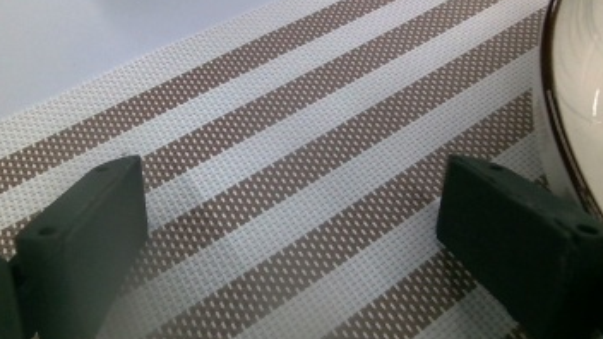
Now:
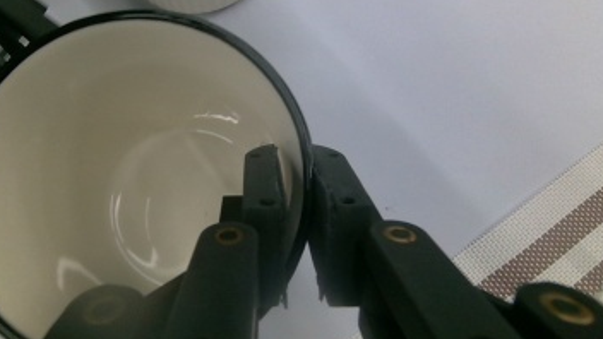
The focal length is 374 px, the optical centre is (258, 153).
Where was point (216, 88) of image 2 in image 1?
out of view
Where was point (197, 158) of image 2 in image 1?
out of view
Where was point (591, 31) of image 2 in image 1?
out of view
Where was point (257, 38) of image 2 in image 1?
out of view
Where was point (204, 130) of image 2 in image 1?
out of view
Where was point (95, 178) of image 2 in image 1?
out of view
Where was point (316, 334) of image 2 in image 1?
out of view
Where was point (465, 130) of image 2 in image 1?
out of view
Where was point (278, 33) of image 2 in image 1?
out of view
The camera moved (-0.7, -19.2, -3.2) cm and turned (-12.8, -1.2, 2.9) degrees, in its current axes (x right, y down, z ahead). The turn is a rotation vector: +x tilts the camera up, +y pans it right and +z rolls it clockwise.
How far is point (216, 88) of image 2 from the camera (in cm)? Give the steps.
Same point in image 1: out of view, so can't triangulate
Depth ~ 12.3 cm
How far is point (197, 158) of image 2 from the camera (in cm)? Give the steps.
Same point in image 1: out of view, so can't triangulate
Depth ~ 16.0 cm
